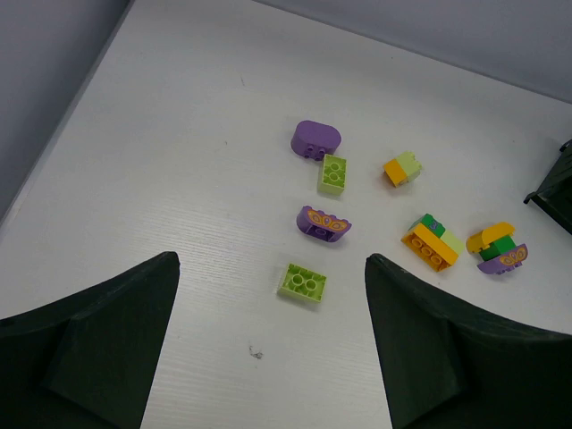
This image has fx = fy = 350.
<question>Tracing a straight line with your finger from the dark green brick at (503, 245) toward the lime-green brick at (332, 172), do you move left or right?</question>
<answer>Left.</answer>
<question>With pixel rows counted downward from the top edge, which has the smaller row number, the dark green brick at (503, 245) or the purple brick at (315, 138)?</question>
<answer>The purple brick.</answer>
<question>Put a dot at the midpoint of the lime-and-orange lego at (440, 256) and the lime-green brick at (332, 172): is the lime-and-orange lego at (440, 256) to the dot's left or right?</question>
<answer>Right.</answer>
